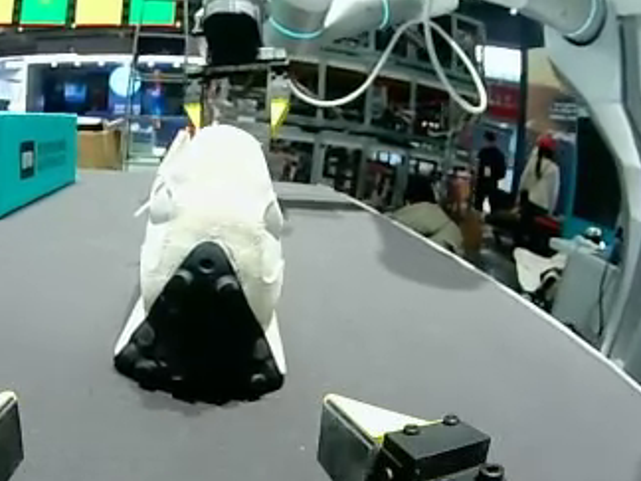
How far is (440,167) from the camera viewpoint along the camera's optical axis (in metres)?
3.109

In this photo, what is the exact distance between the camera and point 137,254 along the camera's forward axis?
1.258 ft

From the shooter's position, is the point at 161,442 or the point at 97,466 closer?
the point at 97,466

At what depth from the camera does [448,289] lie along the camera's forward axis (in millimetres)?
429

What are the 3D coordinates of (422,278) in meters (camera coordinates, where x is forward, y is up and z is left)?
(0.453, -0.040, -0.114)

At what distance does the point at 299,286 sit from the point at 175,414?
0.205m

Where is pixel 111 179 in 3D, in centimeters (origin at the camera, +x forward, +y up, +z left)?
(83.8, 14.1, 45.5)

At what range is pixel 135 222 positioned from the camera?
50.2 centimetres

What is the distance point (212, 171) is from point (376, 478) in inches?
5.52

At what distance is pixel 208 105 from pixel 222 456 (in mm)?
445

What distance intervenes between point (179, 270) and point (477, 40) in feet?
10.819

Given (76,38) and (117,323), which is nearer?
(117,323)

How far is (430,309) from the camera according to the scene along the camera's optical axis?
36.6 cm

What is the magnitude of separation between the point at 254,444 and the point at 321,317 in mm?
150

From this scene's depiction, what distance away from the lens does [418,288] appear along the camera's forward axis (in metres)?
0.418

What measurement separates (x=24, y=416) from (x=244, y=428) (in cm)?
10.2

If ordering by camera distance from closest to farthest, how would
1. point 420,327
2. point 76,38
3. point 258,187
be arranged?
point 258,187
point 420,327
point 76,38

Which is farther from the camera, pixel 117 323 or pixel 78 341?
pixel 117 323

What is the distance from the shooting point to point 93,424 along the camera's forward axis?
151mm

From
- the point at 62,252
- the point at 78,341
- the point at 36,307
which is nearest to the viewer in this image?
the point at 78,341

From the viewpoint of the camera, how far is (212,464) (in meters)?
0.150

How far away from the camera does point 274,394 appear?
0.679 ft

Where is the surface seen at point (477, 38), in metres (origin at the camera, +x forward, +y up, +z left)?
(2.787, 1.476, -1.309)
